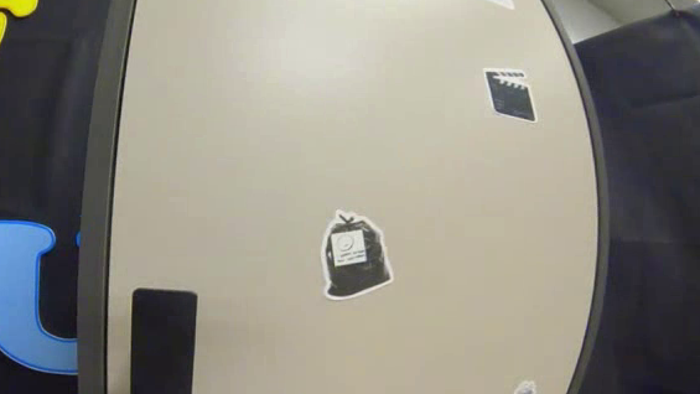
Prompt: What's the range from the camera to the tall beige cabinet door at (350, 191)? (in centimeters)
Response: 22.3 cm

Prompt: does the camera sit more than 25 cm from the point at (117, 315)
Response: no

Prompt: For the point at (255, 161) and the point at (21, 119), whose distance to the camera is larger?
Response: the point at (21, 119)

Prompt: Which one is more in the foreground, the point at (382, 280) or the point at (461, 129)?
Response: the point at (382, 280)

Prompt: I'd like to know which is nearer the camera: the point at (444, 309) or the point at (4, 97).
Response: the point at (444, 309)

